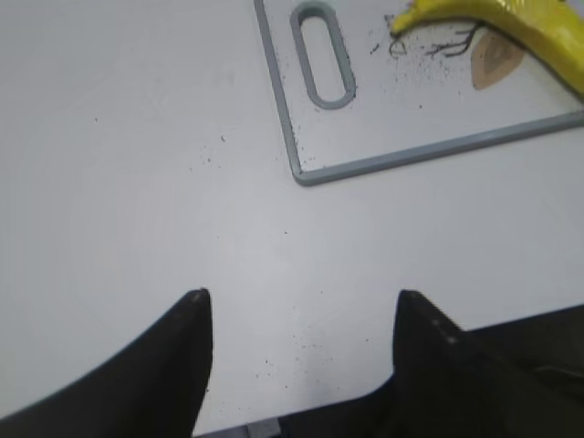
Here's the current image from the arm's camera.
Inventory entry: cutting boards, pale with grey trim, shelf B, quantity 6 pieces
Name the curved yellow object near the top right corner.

The curved yellow object is a banana.

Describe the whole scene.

A white tabletop with small dark specks fills most of the view. At the top right, a yellow banana lies on a pale board with a grey border and a grey-rimmed oval handle slot. Two dark gripper fingers reach in from the bottom edge.

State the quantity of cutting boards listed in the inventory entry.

The entry lists 6 pieces.

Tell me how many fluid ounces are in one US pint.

16 US fluid ounces

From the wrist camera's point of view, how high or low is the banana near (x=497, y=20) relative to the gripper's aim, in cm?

8.5 centimetres up

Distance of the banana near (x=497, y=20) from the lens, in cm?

36.9 centimetres

